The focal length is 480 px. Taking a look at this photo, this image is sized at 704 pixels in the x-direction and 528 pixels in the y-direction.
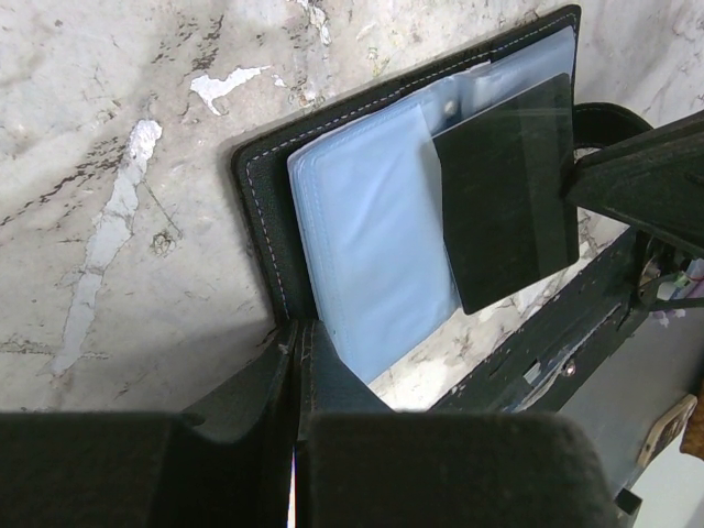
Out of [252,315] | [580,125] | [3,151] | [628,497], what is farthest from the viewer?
[628,497]

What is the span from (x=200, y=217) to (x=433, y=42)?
9.1 cm

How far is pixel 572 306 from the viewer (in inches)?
12.20

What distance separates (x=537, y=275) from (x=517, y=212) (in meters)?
0.04

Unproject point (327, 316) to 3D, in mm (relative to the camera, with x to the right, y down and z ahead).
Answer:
(-8, 16, 147)

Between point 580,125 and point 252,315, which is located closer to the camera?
point 252,315

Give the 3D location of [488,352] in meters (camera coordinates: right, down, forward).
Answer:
(0.072, 0.047, 0.257)

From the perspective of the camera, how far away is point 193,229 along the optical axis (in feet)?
0.39

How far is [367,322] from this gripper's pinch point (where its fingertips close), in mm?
25

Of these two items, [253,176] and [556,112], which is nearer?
[253,176]

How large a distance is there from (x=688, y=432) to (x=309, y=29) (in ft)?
2.95

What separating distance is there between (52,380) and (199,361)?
0.125 feet

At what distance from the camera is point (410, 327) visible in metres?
0.18

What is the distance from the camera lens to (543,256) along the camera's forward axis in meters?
0.20

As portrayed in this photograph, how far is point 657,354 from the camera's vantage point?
513 millimetres

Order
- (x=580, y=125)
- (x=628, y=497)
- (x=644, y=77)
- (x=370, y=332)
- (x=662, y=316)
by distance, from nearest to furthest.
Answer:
(x=370, y=332), (x=580, y=125), (x=644, y=77), (x=662, y=316), (x=628, y=497)

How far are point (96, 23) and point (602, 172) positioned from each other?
0.16 meters

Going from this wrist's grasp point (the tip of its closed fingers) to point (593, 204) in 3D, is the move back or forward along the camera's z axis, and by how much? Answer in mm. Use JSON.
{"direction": "forward", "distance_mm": 29}

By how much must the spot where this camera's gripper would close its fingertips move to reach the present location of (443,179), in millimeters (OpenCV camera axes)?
(47, -49, 14)

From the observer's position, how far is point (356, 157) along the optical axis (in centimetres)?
13.3

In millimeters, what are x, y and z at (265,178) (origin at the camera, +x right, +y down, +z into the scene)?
(-22, -22, 120)

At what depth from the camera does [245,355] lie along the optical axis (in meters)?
0.14

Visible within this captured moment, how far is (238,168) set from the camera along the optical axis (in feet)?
0.38

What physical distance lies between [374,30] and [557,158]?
85 millimetres

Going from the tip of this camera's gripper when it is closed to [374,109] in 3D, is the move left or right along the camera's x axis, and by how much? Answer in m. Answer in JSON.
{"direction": "right", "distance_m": 0.023}

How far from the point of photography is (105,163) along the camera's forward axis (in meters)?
0.10

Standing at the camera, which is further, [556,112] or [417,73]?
[556,112]
